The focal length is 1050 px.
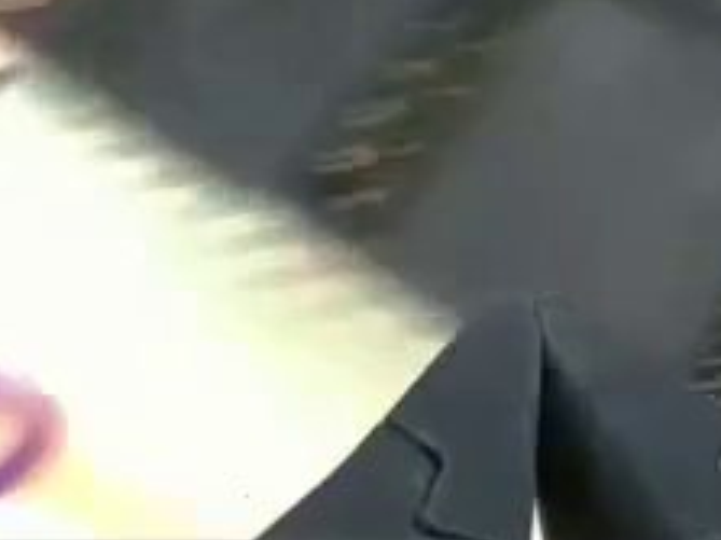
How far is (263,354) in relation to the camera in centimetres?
42.0

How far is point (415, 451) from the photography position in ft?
0.236

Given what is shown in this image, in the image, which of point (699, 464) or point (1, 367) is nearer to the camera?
point (699, 464)

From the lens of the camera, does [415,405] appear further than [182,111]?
No

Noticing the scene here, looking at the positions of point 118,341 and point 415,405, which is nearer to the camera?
point 415,405

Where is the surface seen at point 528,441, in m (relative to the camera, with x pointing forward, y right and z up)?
(0.075, 0.012, -0.012)

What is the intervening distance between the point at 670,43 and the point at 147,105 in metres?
0.143

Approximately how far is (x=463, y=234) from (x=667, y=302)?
0.053 metres

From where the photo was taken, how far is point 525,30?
280mm

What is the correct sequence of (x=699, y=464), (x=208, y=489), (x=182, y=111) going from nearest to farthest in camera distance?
(x=699, y=464)
(x=182, y=111)
(x=208, y=489)

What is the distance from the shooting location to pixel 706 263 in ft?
0.847

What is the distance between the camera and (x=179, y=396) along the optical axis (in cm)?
41.7

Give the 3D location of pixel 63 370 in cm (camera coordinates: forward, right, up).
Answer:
(42.4, -11.4, -3.8)

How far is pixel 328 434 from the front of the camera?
0.408 m

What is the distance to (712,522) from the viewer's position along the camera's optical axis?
0.062 m

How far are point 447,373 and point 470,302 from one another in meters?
0.162

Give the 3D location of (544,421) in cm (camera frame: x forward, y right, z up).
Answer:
(8.8, 1.5, -1.2)

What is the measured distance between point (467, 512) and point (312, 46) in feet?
0.779

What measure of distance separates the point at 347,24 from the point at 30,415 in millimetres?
216

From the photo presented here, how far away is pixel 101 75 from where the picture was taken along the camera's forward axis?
28.9 centimetres

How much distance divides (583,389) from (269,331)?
0.345 metres

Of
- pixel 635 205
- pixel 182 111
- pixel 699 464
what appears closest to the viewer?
pixel 699 464

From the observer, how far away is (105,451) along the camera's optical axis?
0.413 m
